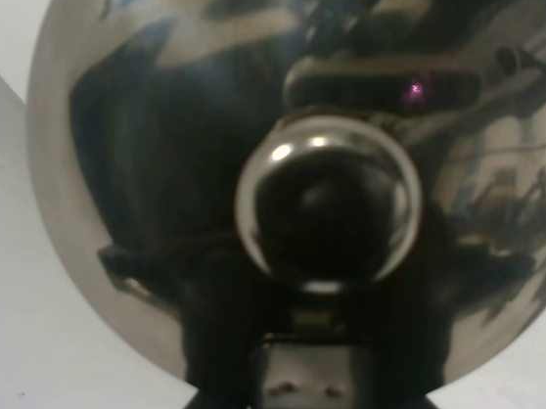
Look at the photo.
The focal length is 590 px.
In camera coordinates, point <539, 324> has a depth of 27 centimeters.
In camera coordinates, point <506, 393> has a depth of 32 centimeters.
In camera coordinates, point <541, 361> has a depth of 28 centimeters.
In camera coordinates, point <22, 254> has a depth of 40 centimeters.
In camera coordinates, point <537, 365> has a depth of 29 centimeters.
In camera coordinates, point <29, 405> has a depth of 40 centimeters.
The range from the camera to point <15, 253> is 40 centimeters.
